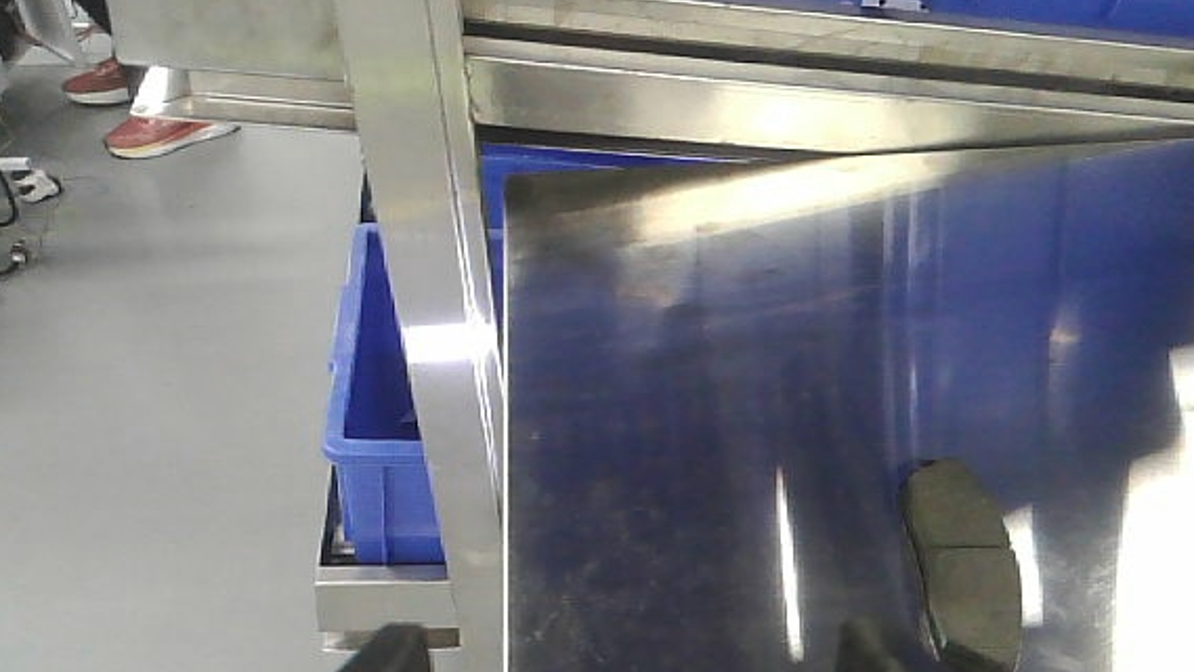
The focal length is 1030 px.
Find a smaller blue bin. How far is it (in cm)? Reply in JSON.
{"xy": [372, 444], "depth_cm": 86.8}
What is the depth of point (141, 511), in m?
1.59
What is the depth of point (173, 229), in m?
2.22
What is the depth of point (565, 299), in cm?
52.7
